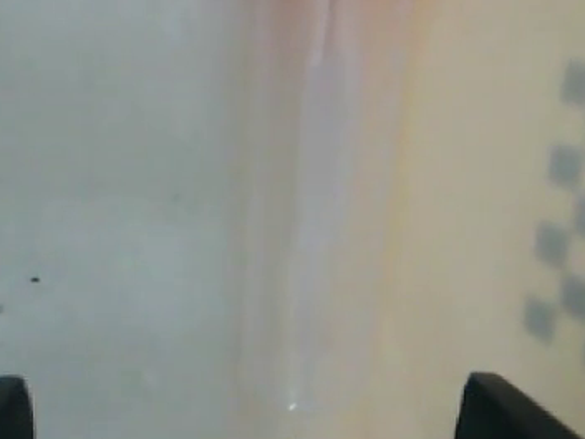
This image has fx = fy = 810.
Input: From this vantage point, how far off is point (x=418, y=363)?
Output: The estimated depth of point (x=418, y=363) from the camera is 6.9 inches.
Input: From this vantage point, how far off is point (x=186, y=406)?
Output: The estimated depth of point (x=186, y=406) from the camera is 7.2 inches.
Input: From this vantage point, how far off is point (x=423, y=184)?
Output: The estimated depth of point (x=423, y=184) from the camera is 6.6 inches.
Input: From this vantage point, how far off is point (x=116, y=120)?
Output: The estimated depth of point (x=116, y=120) from the camera is 6.2 inches.
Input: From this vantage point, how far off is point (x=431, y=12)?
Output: The estimated depth of point (x=431, y=12) from the camera is 6.2 inches.
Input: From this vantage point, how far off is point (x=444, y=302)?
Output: The estimated depth of point (x=444, y=302) from the camera is 6.5 inches.
